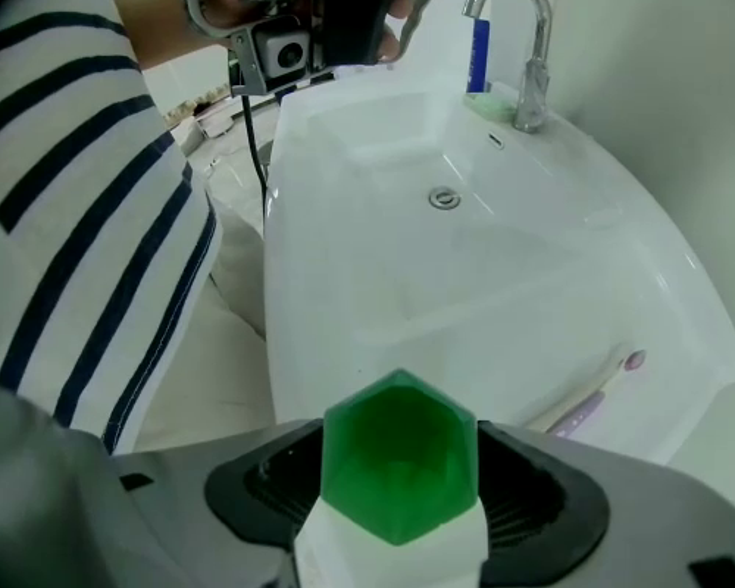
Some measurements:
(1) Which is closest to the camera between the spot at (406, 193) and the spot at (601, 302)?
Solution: The spot at (601, 302) sits closer.
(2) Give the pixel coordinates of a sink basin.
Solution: (444, 252)
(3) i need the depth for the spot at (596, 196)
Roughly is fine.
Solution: Around 8 in.
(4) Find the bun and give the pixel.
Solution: This photo doesn't show any bun.
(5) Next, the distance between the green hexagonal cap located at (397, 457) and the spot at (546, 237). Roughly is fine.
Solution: ~15 in
